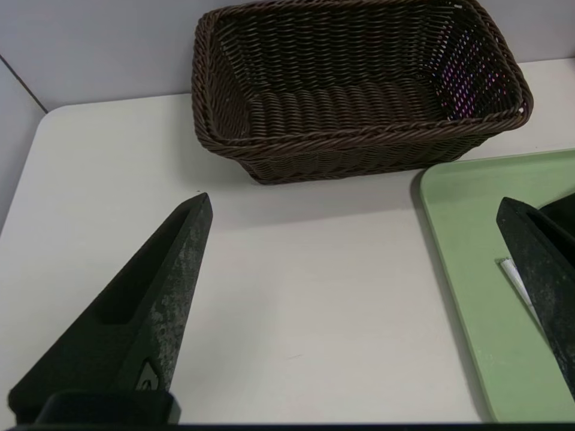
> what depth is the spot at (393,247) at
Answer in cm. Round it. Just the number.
37
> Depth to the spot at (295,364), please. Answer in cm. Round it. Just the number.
32
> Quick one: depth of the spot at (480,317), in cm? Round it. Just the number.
32
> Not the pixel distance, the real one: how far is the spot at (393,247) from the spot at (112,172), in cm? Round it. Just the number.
32
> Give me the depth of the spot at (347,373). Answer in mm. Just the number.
310
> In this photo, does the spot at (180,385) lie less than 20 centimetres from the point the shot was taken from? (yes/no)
no
